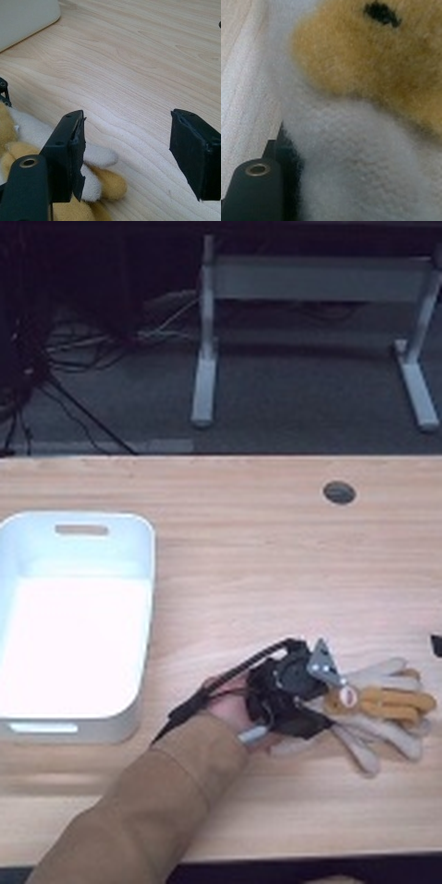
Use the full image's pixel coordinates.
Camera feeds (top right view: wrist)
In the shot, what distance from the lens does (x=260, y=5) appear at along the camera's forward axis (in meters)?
0.14

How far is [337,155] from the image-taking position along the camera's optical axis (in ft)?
0.21

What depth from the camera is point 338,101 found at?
0.212 ft

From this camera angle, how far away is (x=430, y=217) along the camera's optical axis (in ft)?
0.20

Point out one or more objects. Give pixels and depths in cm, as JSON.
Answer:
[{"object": "white fur", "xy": [388, 135], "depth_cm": 6.3}]

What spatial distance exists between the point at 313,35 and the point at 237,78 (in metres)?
0.07

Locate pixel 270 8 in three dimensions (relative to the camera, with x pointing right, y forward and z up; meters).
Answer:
(-0.028, 0.135, 0.046)

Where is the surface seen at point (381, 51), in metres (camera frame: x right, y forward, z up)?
(0.011, 0.063, 0.013)

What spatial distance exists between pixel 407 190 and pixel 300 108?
0.101 ft

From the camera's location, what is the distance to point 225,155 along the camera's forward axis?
4.29 inches

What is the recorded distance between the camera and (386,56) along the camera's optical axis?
0.06 metres

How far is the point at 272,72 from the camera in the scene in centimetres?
12.3

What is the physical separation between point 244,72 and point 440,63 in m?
0.09

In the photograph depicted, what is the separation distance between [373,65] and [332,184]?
0.03 m

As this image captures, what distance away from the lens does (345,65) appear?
6.3 centimetres
